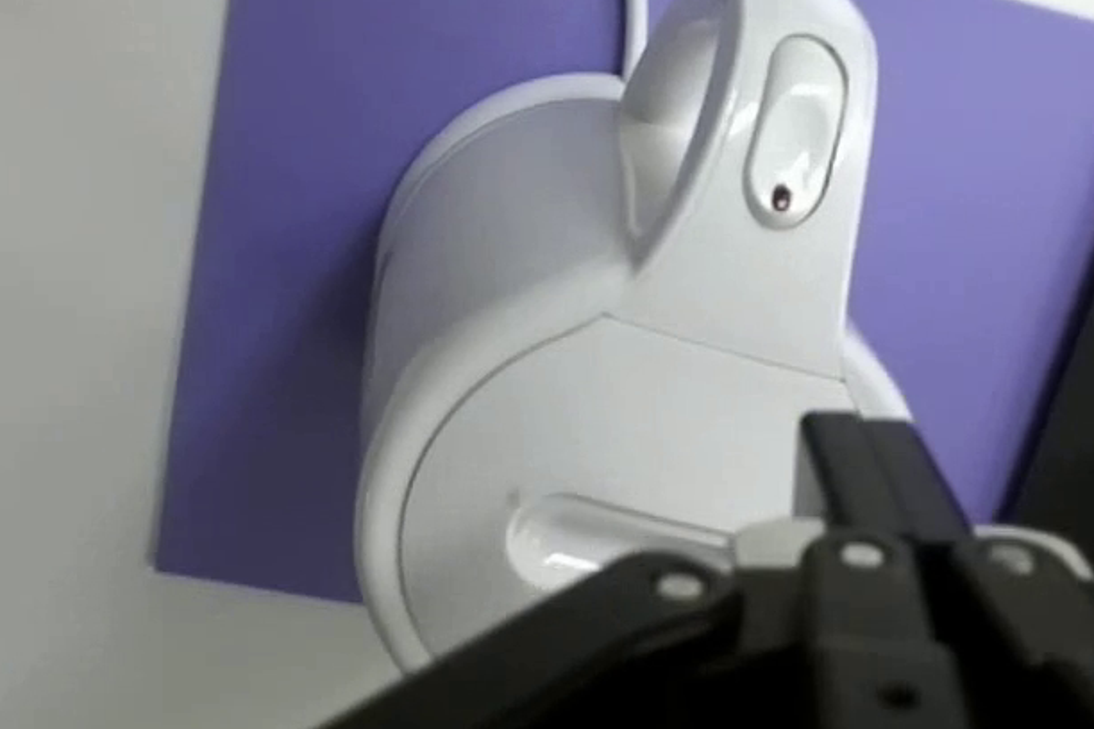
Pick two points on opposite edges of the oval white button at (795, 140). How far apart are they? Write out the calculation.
Real size ≈ 3.6 cm
Opposite edges: (776, 226), (818, 44)
Size in pixels = √((818 − 776)² + (226 − 44)²) = 187 px
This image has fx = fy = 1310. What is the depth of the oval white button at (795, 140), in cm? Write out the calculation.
Distance from the camera = focal length × real size ÷ size in pixels = 1310 × 3.6 ÷ 187 = 25.2 cm
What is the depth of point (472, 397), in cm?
26.5
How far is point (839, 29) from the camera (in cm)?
25.7
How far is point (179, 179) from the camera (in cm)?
41.0
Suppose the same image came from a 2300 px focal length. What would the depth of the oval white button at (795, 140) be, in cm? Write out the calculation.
Distance from the camera = focal length × real size ÷ size in pixels = 2300 × 3.6 ÷ 187 = 44.3 cm
